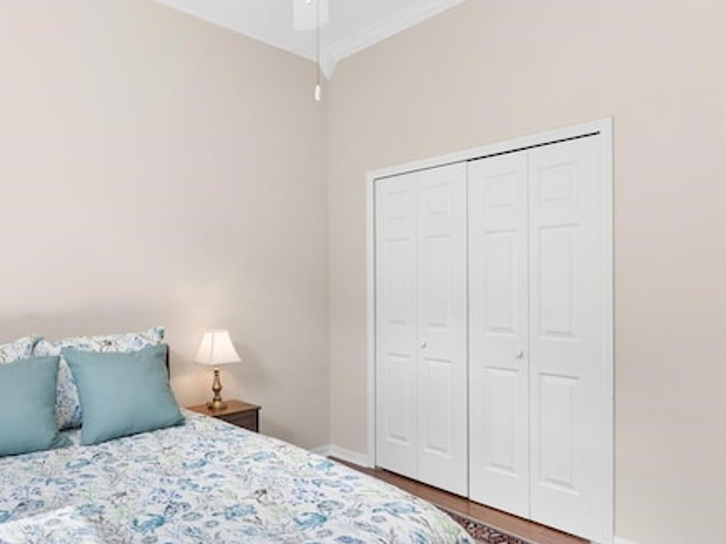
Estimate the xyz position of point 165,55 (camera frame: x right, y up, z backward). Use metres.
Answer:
(-1.17, 1.28, -3.11)

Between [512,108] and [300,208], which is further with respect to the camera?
[300,208]

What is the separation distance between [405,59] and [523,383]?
2.14 m

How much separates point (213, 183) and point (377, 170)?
109 centimetres

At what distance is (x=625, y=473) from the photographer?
2.54m

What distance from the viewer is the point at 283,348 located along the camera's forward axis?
3679 mm

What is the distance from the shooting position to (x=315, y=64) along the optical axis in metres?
3.92

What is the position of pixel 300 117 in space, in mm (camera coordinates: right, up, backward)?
(-453, 1108, -3820)

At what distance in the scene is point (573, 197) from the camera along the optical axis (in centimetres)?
271

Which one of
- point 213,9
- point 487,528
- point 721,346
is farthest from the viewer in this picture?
point 213,9

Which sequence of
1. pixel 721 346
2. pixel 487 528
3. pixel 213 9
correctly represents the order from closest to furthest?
pixel 721 346 < pixel 487 528 < pixel 213 9

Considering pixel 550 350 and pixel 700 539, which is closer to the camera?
pixel 700 539

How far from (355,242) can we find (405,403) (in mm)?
1156

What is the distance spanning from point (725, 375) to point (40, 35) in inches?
139

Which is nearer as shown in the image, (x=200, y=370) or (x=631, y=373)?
(x=631, y=373)

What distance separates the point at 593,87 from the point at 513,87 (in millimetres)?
436

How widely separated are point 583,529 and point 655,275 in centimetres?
128

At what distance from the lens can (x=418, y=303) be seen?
3.41 meters

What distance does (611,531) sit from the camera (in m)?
2.56

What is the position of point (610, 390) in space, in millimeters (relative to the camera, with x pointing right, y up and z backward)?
(1155, -556, -2571)

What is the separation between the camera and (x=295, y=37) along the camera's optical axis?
3.67 meters

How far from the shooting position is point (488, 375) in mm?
3040

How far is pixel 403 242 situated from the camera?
11.5 feet
